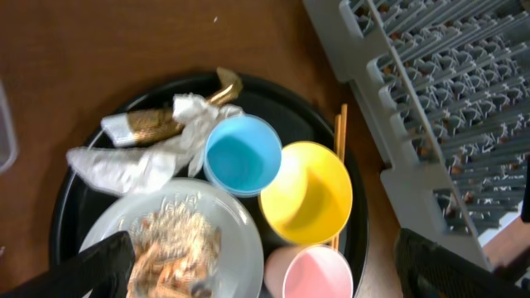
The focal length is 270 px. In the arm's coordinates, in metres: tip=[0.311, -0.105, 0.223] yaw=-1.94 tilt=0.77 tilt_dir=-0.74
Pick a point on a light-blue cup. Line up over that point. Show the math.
Light-blue cup: pixel (243, 144)
Going straight down, the gripper lands at: (197, 225)
Offset right in the image ~ 0.041 m
Offset up in the image ~ 0.090 m
Image right, in the arm's axes = (cos(yaw), sin(yaw)) = (cos(-1.94), sin(-1.94)) = (-0.361, -0.933)
Image up, in the arm's axes = (-sin(yaw), cos(yaw)) = (0.933, -0.361)
Move = offset right * image right + offset up * image up = 0.041 * (-0.361, -0.933) + 0.090 * (0.933, -0.361) = (0.069, -0.071) m
Target = tip + move = (0.311, -0.105) + (0.069, -0.071) = (0.380, -0.176) m
Distance to move = sqrt(0.069**2 + (-0.071)**2) = 0.099 m
Lined up to begin with (within 0.02 m)? 0.099 >= 0.02, so no
